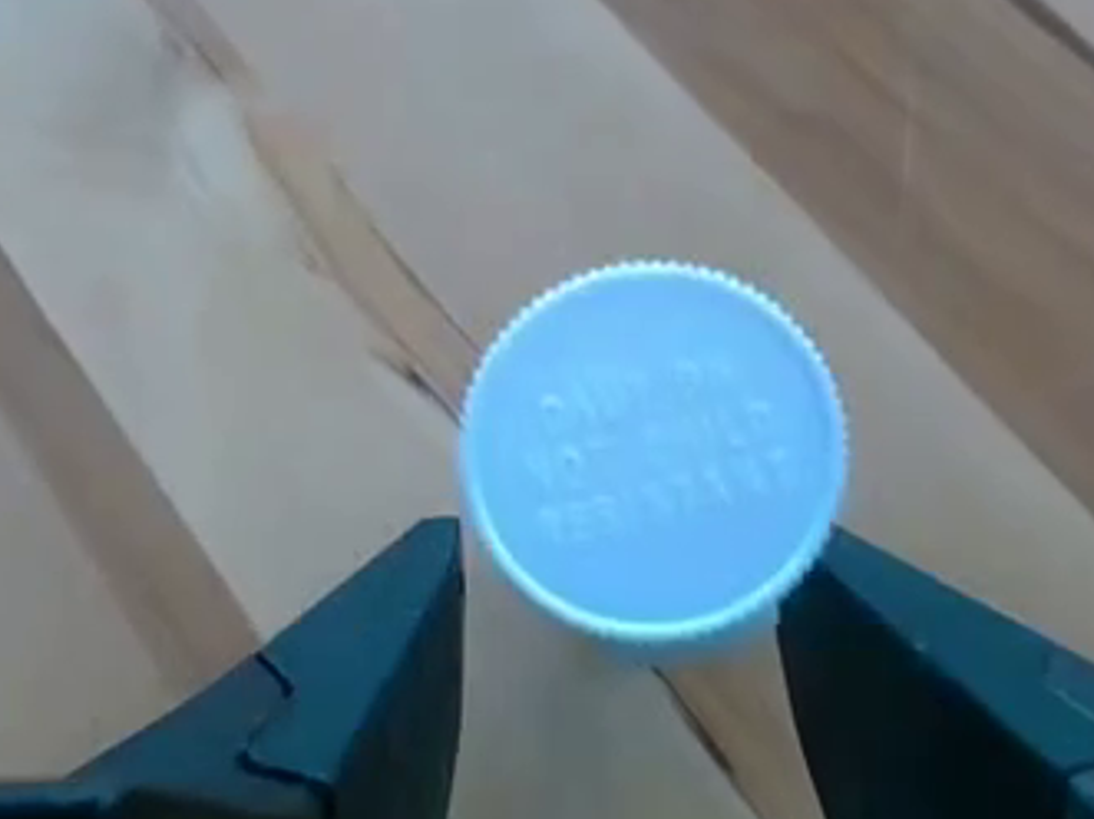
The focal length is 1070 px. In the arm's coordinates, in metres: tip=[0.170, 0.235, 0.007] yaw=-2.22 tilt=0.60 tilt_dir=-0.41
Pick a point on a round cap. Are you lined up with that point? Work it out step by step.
Round cap: pixel (656, 450)
Going straight down, the gripper lands at: (636, 555)
Offset right in the picture: about 0.004 m
Offset up in the picture: about 0.005 m
Picture right, in the arm's axes = (cos(yaw), sin(yaw)) = (cos(-2.22), sin(-2.22)) = (-0.605, -0.797)
Picture up, in the arm's axes = (-sin(yaw), cos(yaw)) = (0.797, -0.605)
Move = offset right * picture right + offset up * picture up = 0.004 * (-0.605, -0.797) + 0.005 * (0.797, -0.605) = (0.002, -0.006) m
Target = tip + move = (0.170, 0.235) + (0.002, -0.006) = (0.172, 0.229) m
Distance to move = sqrt(0.002^2 + (-0.006)^2) = 0.006 m
Lined up (within 0.02 m)? 0.006 < 0.02, so yes
